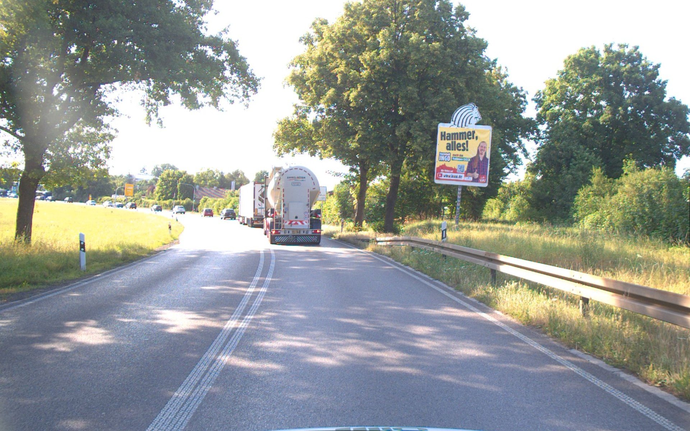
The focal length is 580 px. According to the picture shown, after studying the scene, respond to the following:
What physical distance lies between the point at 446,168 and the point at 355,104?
18.1ft

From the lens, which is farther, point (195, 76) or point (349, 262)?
point (195, 76)

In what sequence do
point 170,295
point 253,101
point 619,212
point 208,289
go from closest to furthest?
point 170,295, point 208,289, point 253,101, point 619,212

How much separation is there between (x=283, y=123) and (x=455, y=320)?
26671mm

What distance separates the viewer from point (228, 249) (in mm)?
24671

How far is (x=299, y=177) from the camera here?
1113 inches

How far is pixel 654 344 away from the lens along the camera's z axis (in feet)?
20.5

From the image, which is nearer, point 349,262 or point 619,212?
point 349,262

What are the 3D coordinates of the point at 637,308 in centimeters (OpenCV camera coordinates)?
(330, 106, 668)

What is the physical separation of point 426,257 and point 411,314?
8192 millimetres

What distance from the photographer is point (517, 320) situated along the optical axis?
28.7 feet

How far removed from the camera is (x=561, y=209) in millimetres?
50078

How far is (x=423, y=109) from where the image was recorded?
30.4m

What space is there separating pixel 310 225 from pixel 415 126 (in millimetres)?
6929

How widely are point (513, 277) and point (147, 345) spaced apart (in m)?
7.67

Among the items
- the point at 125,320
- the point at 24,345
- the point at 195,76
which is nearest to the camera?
the point at 24,345

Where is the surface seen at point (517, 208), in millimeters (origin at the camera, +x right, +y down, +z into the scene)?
(21489, -484, 74803)

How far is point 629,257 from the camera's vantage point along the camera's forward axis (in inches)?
480

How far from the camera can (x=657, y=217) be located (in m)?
26.9

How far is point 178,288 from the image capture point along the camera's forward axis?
11810mm

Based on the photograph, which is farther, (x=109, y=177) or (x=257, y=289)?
(x=109, y=177)

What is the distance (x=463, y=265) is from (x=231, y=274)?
5783 millimetres

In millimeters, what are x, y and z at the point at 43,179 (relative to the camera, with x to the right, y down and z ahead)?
(-11226, -1151, 21220)
